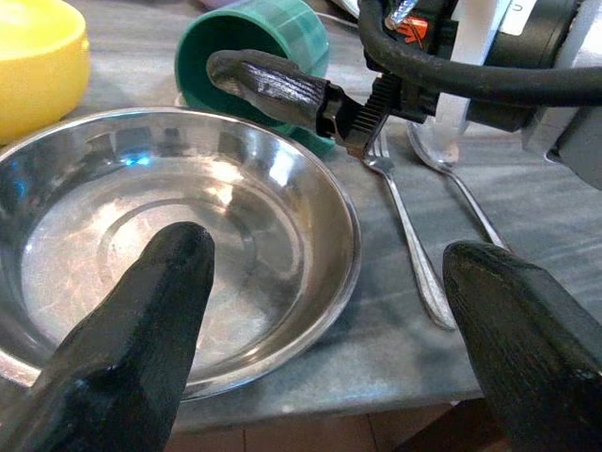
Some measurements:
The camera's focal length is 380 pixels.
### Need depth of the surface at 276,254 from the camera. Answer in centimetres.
Roughly 19.4 centimetres.

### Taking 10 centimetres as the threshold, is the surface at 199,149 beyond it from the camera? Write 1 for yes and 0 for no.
1

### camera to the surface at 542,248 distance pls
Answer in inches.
I'd estimate 9.7 inches.

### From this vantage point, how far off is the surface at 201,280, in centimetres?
Around 8.9 centimetres.

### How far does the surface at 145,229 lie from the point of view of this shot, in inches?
That's 7.5 inches.

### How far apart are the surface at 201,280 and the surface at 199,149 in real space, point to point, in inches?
Estimated: 5.7 inches.

